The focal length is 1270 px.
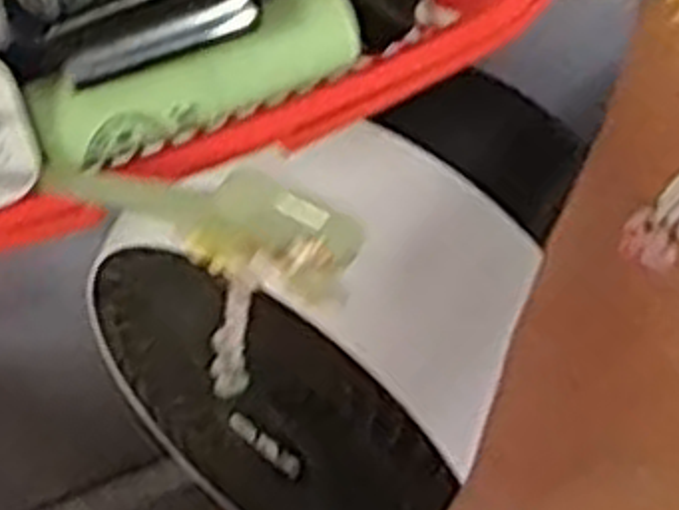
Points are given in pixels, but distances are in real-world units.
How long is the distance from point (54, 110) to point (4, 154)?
1.7 cm

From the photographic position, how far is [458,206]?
0.483m

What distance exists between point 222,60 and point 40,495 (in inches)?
38.22

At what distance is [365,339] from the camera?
0.486 meters

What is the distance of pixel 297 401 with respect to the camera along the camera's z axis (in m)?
0.632

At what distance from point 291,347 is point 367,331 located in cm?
15.1

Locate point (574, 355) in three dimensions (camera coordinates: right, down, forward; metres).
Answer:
(0.066, 0.028, 0.371)

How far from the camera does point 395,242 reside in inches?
19.19

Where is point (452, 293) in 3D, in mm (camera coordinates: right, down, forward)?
(42, 14, 481)

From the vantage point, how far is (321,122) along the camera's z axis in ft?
0.912

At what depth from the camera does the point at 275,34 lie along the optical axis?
270 millimetres

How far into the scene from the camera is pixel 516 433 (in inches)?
14.58

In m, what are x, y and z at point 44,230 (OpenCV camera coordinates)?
(-0.061, -0.005, 0.257)

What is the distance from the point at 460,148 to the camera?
55.2cm

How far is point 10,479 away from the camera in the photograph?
1156mm
